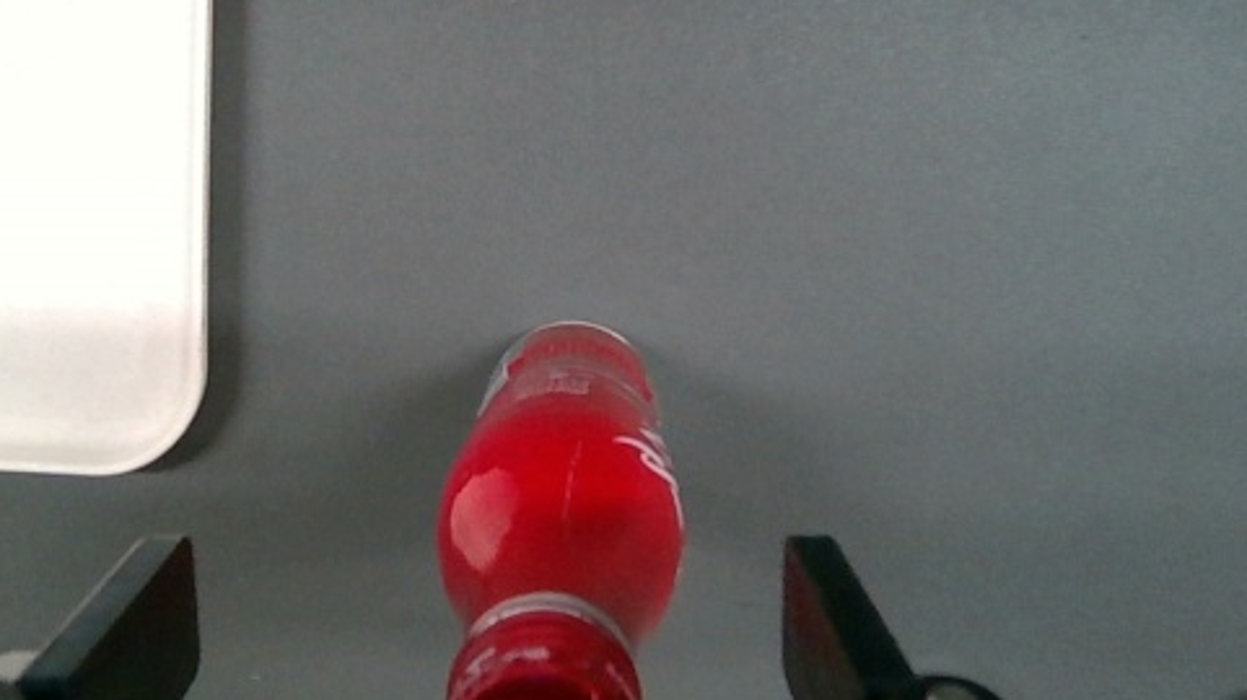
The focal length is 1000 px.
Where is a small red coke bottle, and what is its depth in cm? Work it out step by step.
Position in the image: (561, 535)
Edges: (444, 578), (675, 578)
Size in pixels = 675 − 444 = 231 px
Real size ≈ 4.3 cm
Distance = focal length × real size / size in pixels = 1000 × 4.3 / 231 = 18.6 cm
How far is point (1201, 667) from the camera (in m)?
0.316
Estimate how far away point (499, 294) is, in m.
0.314
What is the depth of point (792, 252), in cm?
31.1
